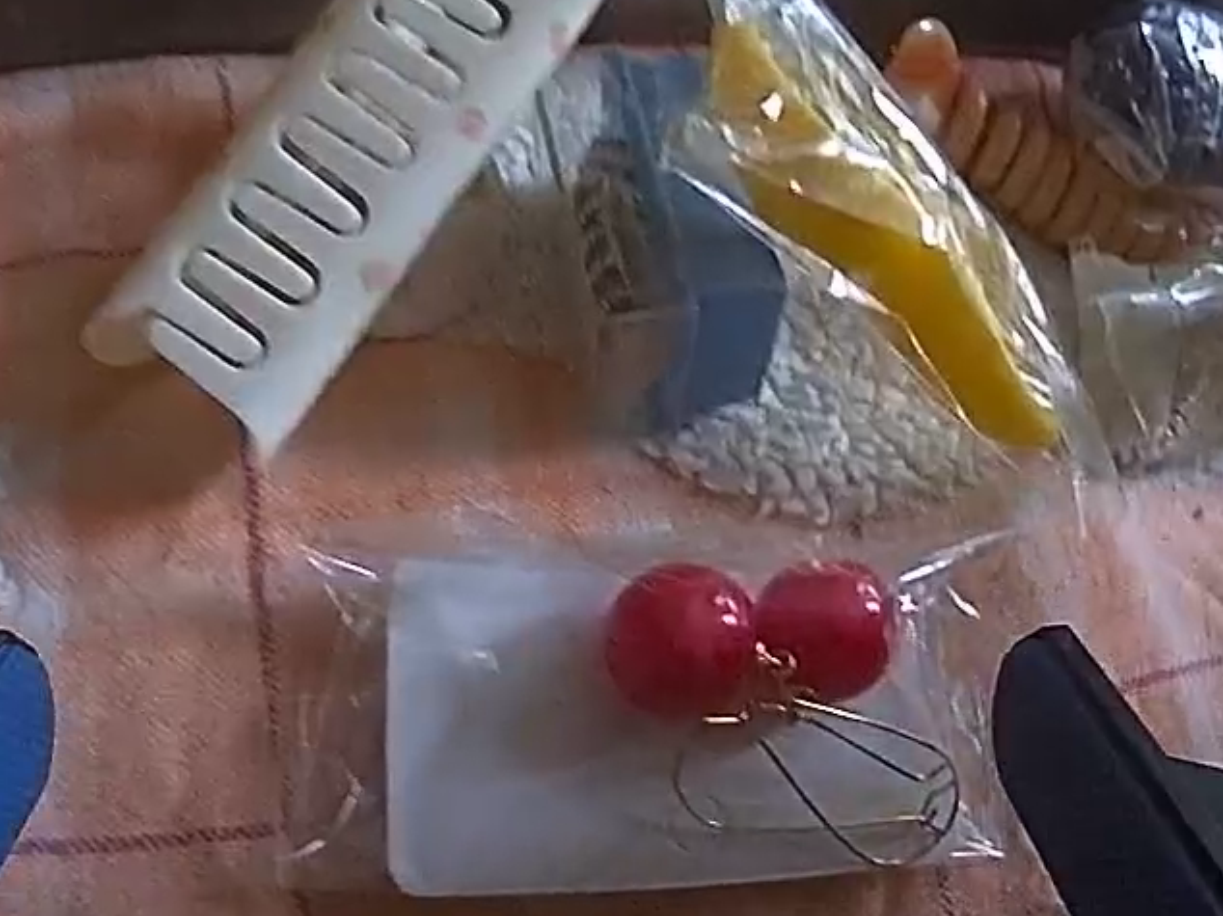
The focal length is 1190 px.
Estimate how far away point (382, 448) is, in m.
0.152
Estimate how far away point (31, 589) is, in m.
0.135
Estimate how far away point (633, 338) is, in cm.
14.6
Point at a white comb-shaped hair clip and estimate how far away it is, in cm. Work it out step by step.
Location: (276, 267)
Edge pixels: (267, 103), (435, 229)
Apparent size = sqrt((435 - 267)**2 + (229 - 103)**2) = 210 px
True size ~ 2.5 cm
Depth = focal length * true size / apparent size = 1190 * 2.5 / 210 = 14.2 cm
